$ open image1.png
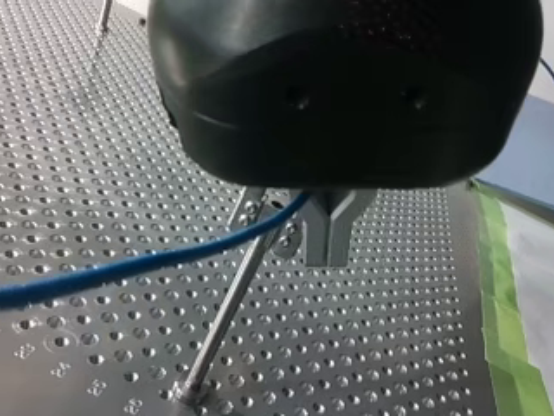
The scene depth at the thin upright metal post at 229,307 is 9.7 in.
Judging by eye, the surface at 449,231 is 23.9 in from the camera.
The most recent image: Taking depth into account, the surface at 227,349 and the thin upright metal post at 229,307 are 3.0 in apart.
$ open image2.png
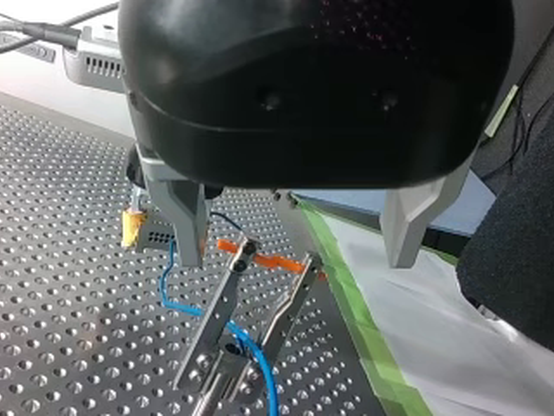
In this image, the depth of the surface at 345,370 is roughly 17.4 in.
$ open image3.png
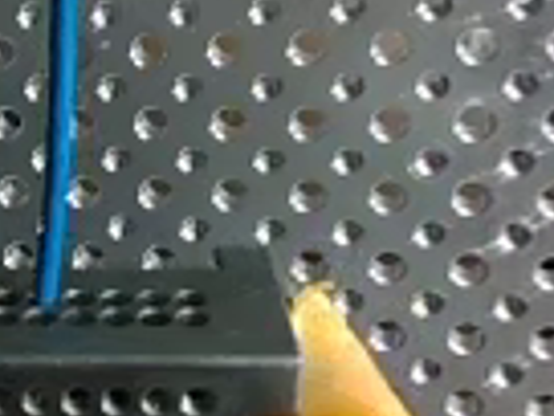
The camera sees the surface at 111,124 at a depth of 12.7 in.
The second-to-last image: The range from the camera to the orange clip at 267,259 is 7.0 in.
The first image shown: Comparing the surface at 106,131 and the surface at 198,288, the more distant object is the surface at 106,131.
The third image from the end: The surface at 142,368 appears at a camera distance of 10.9 in.
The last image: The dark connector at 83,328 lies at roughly 5.0 in from the camera.
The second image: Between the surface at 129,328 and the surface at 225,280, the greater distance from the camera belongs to the surface at 129,328.
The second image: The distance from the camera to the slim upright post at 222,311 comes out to 7.0 in.
